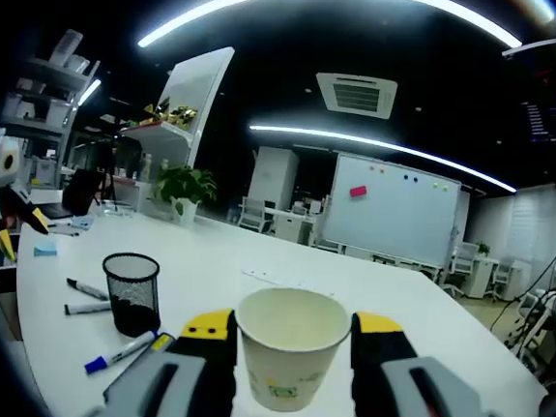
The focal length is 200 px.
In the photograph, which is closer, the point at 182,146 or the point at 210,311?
the point at 210,311

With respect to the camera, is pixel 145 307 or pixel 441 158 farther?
pixel 441 158

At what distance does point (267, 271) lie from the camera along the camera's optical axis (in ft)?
1.97

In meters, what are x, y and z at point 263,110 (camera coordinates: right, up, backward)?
(-0.312, 1.907, -3.659)

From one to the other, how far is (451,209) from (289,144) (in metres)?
5.24

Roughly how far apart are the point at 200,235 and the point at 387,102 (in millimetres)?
2570

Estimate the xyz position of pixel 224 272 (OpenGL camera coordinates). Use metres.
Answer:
(-0.148, -0.173, -0.526)

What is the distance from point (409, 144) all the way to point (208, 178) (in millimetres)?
3955

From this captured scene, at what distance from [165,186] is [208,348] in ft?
3.49

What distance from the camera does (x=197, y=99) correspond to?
1.27m

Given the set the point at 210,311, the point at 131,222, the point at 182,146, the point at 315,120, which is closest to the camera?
the point at 210,311

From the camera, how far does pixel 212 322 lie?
0.09m

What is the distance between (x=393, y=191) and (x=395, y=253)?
40.3 centimetres

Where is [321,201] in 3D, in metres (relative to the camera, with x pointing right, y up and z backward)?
(1.284, 0.204, -5.934)

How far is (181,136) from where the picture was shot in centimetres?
118.3

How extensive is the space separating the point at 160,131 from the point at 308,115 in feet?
9.80

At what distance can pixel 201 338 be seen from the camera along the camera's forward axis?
0.07 m

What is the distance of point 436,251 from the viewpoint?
1.00m

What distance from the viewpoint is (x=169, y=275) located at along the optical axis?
0.41 meters

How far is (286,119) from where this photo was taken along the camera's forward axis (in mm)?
3850

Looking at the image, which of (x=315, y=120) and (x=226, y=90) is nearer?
(x=226, y=90)

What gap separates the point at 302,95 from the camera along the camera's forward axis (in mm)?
2823

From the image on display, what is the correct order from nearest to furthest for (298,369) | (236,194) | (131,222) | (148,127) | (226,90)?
(298,369)
(131,222)
(148,127)
(226,90)
(236,194)
